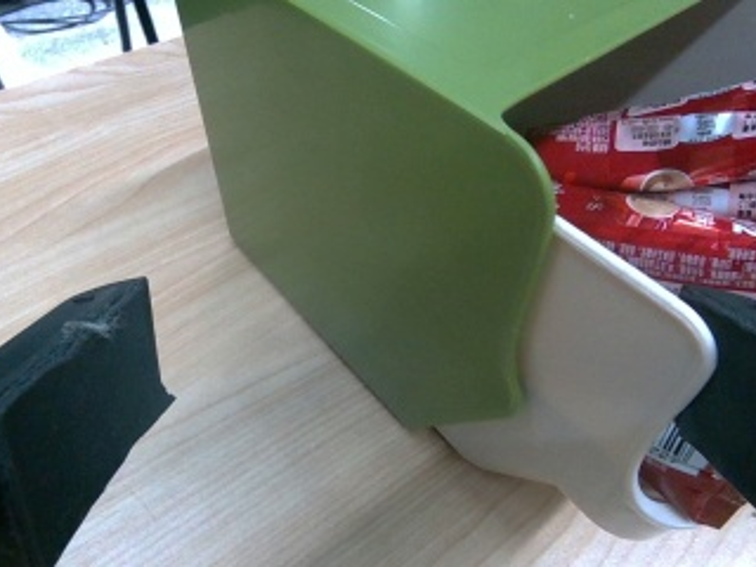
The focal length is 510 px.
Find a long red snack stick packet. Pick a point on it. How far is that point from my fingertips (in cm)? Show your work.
Where the fingertips would meet: pixel (402, 317), depth ~ 11.4 cm
Long red snack stick packet: pixel (695, 150), depth ~ 13.0 cm
Ahead = object depth - fingertip depth = 13.0 - 11.4 = 1.6 cm
Right of the fingertips ~ 7.6 cm
Down from the fingertips ~ -4.2 cm
Straight-line distance = sqrt(ahead**2 + right**2 + down**2) = sqrt(1.6**2 + 7.6**2 + (-4.2)**2) = 8.8 cm
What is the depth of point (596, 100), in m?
0.18
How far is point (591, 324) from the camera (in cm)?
8.3
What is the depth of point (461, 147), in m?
0.09
